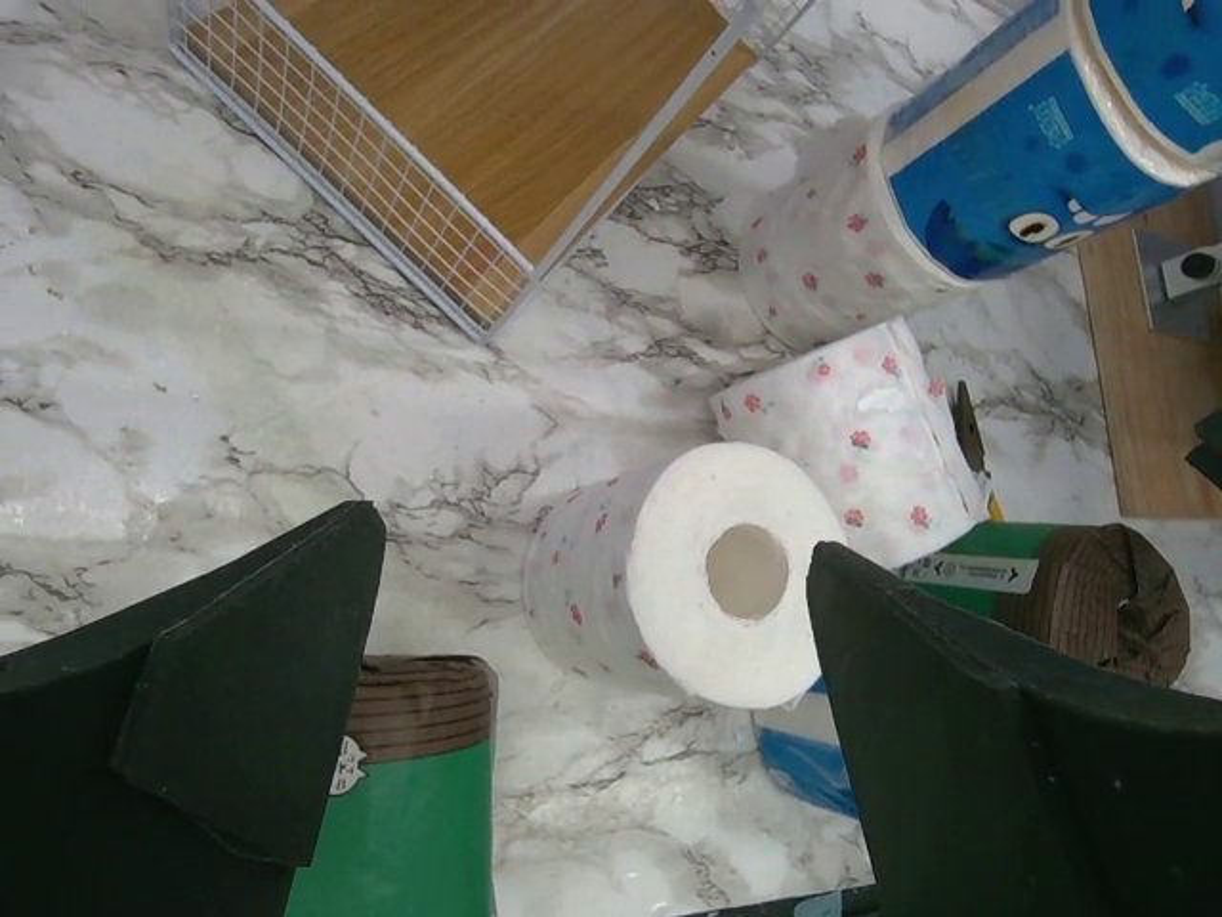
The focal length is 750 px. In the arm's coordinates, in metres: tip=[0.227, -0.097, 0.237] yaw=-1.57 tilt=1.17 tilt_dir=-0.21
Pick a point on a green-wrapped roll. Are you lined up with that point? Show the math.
Green-wrapped roll: pixel (1093, 597)
Where the gripper would land, going straight down: (382, 616)
Offset right in the image ≈ 0.338 m
Offset up in the image ≈ 0.011 m
Image right, in the arm's axes = (cos(yaw), sin(yaw)) = (cos(-1.57), sin(-1.57)) = (0.001, -1.000)
Image up, in the arm's axes = (-sin(yaw), cos(yaw)) = (1.000, 0.001)
Move = offset right * image right + offset up * image up = 0.338 * (0.001, -1.000) + 0.011 * (1.000, 0.001) = (0.011, -0.338) m
Goal = tip + move = (0.227, -0.097) + (0.011, -0.338) = (0.238, -0.435) m
Distance to move = sqrt(0.011^2 + (-0.338)^2) = 0.338 m
Lined up (within 0.02 m)? 0.338 >= 0.02, so no
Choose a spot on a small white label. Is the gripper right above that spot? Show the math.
Small white label: pixel (970, 570)
Where the gripper would land, going straight down: (382, 616)
Offset right in the image ≈ 0.321 m
Offset up in the image ≈ 0.030 m
Image right, in the arm's axes = (cos(yaw), sin(yaw)) = (cos(-1.57), sin(-1.57)) = (0.001, -1.000)
Image up, in the arm's axes = (-sin(yaw), cos(yaw)) = (1.000, 0.001)
Move = offset right * image right + offset up * image up = 0.321 * (0.001, -1.000) + 0.030 * (1.000, 0.001) = (0.030, -0.321) m
Goal = tip + move = (0.227, -0.097) + (0.030, -0.321) = (0.257, -0.418) m
Distance to move = sqrt(0.030^2 + (-0.321)^2) = 0.322 m
Lined up (within 0.02 m)? 0.322 >= 0.02, so no
